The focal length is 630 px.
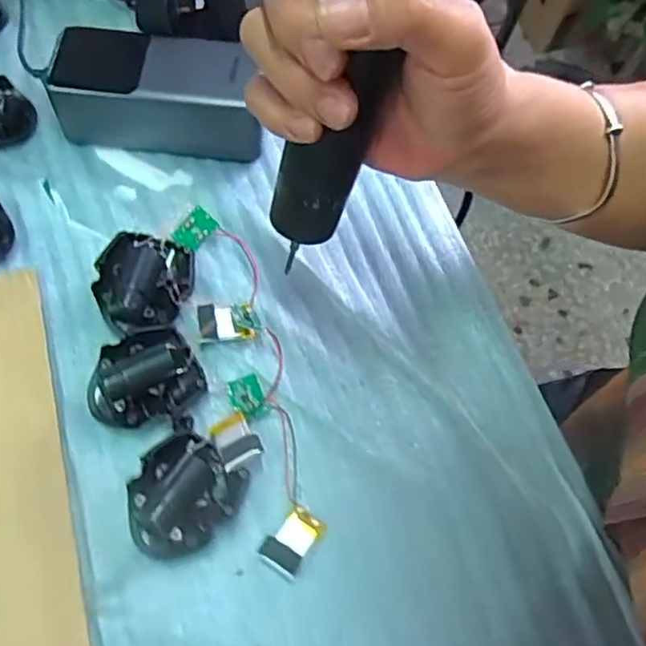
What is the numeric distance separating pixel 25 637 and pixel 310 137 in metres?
0.26

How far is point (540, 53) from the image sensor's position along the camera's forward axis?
1.51 metres

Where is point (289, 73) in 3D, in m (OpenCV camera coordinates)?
(-0.012, -0.092, 0.232)

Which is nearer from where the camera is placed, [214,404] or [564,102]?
[564,102]

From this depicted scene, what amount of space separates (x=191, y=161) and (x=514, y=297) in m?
0.93

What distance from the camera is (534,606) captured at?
0.31m

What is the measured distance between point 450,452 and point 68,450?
7.99 inches

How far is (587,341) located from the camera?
119.0cm

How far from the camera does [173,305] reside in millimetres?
353

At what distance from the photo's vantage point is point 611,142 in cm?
31.6

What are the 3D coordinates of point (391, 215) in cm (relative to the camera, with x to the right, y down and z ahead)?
(4.2, -6.7, 39.5)

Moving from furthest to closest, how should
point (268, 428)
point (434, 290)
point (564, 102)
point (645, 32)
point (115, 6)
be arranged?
point (645, 32), point (115, 6), point (434, 290), point (268, 428), point (564, 102)

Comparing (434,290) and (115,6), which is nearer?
(434,290)

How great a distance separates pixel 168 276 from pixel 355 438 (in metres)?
0.14

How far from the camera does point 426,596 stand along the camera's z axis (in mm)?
311

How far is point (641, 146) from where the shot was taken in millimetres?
328

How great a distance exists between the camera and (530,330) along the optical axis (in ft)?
3.90

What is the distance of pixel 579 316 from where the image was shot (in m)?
1.19

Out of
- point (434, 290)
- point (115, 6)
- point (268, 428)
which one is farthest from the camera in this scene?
point (115, 6)

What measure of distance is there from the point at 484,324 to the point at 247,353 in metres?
0.14

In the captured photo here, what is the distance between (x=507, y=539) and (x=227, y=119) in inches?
11.10

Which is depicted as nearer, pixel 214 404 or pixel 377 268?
pixel 214 404

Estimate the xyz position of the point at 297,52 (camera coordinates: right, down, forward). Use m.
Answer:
(-0.009, -0.096, 0.225)
